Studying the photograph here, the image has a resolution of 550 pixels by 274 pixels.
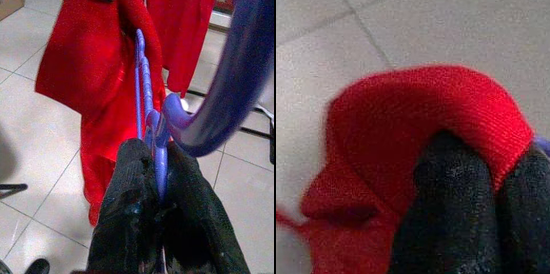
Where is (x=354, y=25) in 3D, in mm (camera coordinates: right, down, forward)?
(-126, -244, 934)

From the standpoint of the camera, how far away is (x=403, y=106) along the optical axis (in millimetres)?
94

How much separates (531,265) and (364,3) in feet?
3.149

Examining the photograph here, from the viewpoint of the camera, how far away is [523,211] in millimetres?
64

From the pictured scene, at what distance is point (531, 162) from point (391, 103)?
3.7cm

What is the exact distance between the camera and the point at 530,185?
0.223 feet

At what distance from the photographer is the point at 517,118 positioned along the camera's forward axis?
0.077 meters

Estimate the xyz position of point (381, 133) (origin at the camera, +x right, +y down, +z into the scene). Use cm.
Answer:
(-0.7, -0.1, 10.8)

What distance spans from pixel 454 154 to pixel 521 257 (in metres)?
0.021

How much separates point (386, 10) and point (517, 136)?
3.078 ft

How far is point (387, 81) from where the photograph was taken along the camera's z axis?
0.100m

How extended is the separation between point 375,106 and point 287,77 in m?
0.825

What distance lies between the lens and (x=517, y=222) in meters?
0.064

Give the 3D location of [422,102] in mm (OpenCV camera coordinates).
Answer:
(2, -7, 86)

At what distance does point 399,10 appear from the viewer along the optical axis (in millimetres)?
970

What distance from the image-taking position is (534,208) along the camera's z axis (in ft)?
0.211

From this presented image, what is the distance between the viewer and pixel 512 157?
0.070 metres
